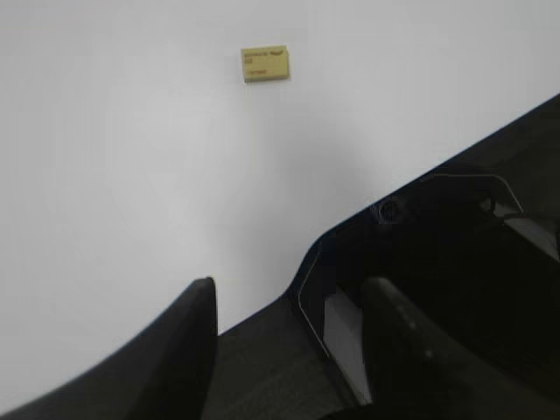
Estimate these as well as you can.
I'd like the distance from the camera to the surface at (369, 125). 31.3cm.
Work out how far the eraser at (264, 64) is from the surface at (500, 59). 17.1cm.
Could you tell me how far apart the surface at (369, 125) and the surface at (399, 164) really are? 3.6cm.
